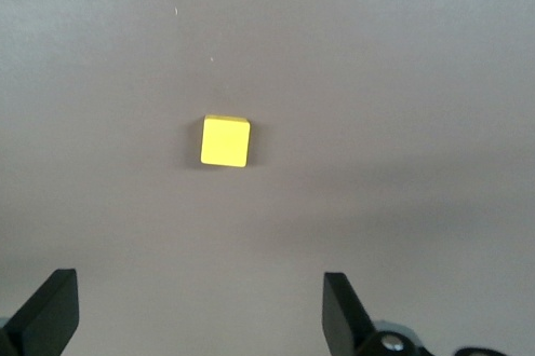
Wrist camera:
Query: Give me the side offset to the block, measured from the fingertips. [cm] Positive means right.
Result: 0.7
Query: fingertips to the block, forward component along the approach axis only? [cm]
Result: 29.5
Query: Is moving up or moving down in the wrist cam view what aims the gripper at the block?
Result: up
